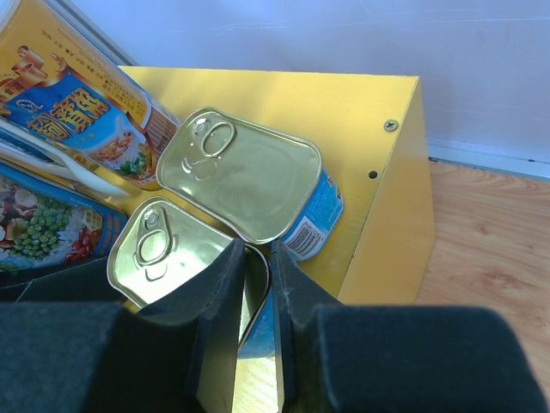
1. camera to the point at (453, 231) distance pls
48.1 centimeters.
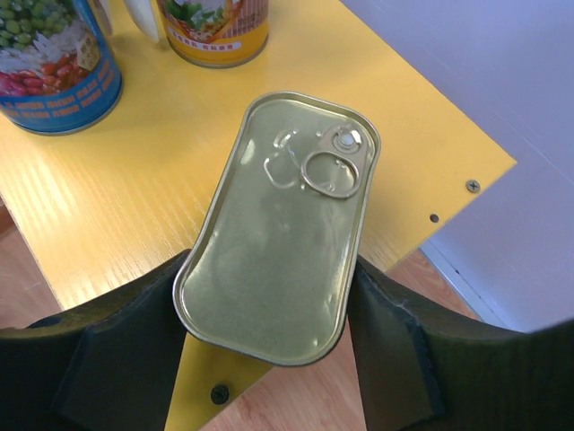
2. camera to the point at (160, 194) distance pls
17.5 centimeters.
